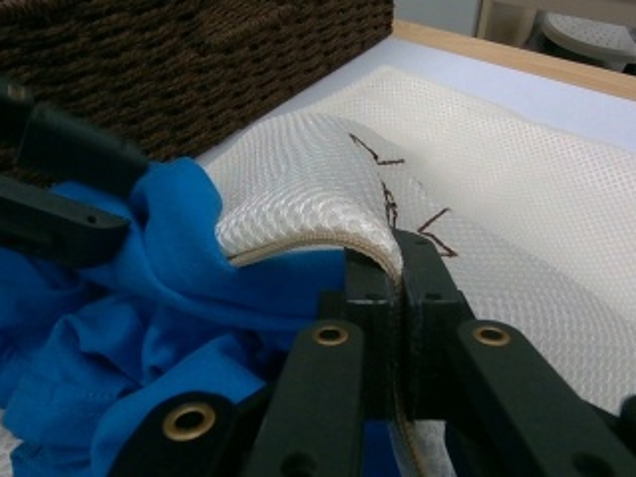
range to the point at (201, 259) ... 11 cm
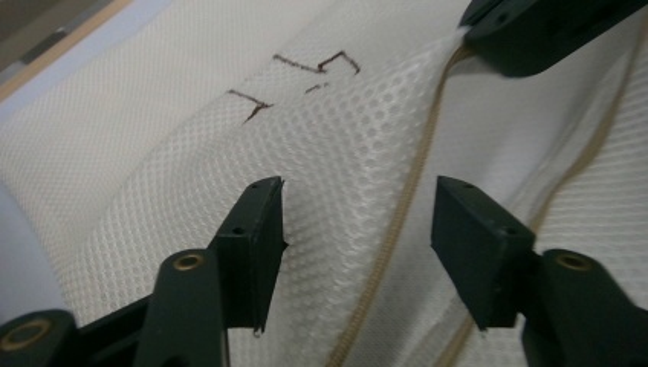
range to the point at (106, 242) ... 16 cm
